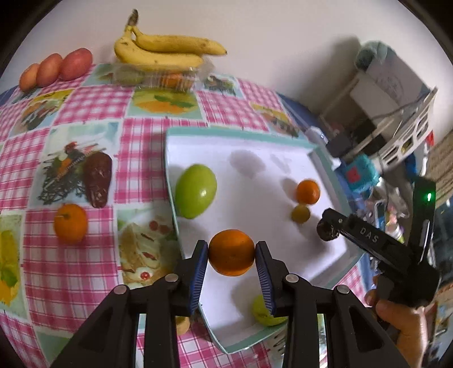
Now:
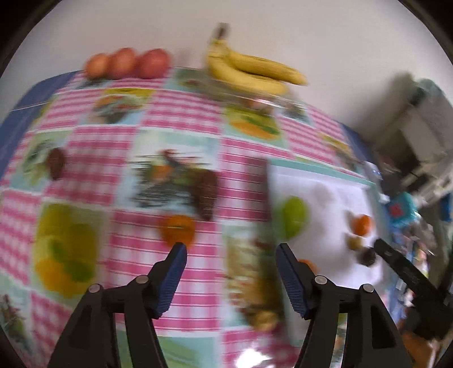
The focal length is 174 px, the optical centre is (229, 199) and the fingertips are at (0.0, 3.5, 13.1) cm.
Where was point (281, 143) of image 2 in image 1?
[195, 115]
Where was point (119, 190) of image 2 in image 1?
[31, 191]
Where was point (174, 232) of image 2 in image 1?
[58, 223]
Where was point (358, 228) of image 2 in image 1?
[303, 196]
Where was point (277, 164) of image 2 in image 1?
[178, 133]
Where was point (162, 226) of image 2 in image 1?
[55, 220]
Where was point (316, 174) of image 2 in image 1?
[235, 140]
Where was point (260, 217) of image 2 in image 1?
[161, 196]
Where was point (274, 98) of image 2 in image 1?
[188, 72]
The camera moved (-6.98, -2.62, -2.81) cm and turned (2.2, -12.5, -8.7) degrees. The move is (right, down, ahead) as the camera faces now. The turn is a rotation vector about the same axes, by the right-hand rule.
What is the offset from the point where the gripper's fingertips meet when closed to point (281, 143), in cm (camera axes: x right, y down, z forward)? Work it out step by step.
Same point in image 1: (195, 115)
Lens distortion: too large to triangulate
Estimated depth ≈ 27.7 cm
Right of the camera ≈ 8.9 cm
Down from the camera ≈ -9.4 cm
From the fingertips = (right, down, depth) − fingertips = (8.9, -9.4, 27.7) − (0.0, 3.5, 13.1) = (8.9, -12.9, 14.6) cm
Between the fingers? no
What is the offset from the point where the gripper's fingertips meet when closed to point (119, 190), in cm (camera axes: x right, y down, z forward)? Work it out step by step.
Same point in image 1: (31, 191)
Lens distortion: too large to triangulate
Estimated depth ≈ 17.3 cm
Right of the camera ≈ -12.7 cm
Down from the camera ≈ -1.0 cm
From the fingertips = (right, down, depth) − fingertips = (-12.7, -1.0, 17.3) − (0.0, 3.5, 13.1) = (-12.7, -4.5, 4.2) cm
Between the fingers? no
